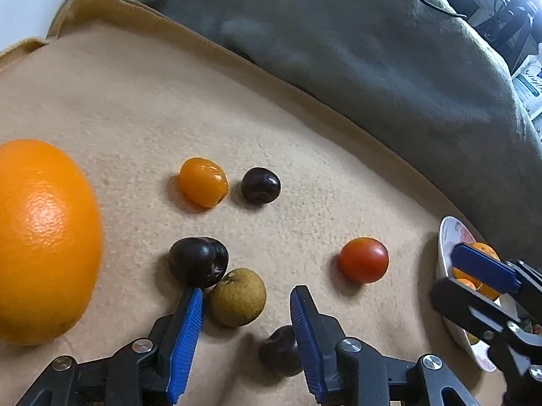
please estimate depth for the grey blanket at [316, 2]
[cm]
It's 17.6 centimeters away.
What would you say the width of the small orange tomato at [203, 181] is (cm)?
Maybe 2.8 centimeters.
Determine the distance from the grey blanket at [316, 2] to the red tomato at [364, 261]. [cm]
Around 21.0 centimeters.
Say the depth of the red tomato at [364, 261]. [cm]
Around 15.8 centimeters.
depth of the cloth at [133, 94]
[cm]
Roughly 16.8 centimeters from the viewpoint.
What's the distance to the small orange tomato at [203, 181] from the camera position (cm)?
The depth is 13.9 centimeters.
